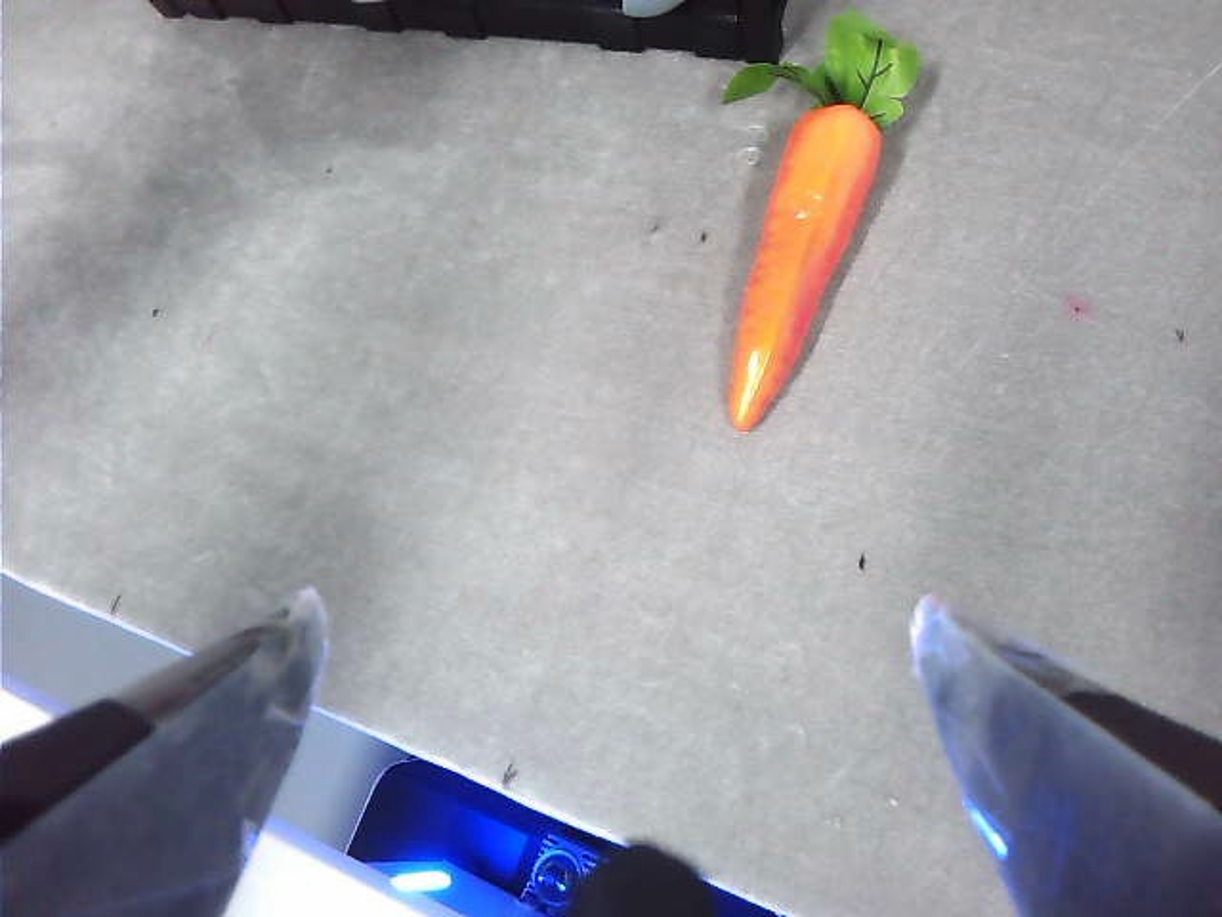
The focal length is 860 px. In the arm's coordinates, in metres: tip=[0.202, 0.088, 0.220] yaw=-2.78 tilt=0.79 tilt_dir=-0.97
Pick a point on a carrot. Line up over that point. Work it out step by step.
Carrot: at (867, 71)
Where the gripper would land: (747, 733)
Offset right in the picture ≈ 0.065 m
Offset up in the picture ≈ 0.265 m
Picture right, in the arm's axes = (cos(yaw), sin(yaw)) = (cos(-2.78), sin(-2.78)) = (-0.935, -0.354)
Picture up, in the arm's axes = (-sin(yaw), cos(yaw)) = (0.354, -0.935)
Move = offset right * picture right + offset up * picture up = 0.065 * (-0.935, -0.354) + 0.265 * (0.354, -0.935) = (0.033, -0.271) m
Target = tip + move = (0.202, 0.088) + (0.033, -0.271) = (0.235, -0.183) m
Distance to move = sqrt(0.033^2 + (-0.271)^2) = 0.273 m
Lined up to begin with (within 0.02 m)? 0.273 >= 0.02, so no
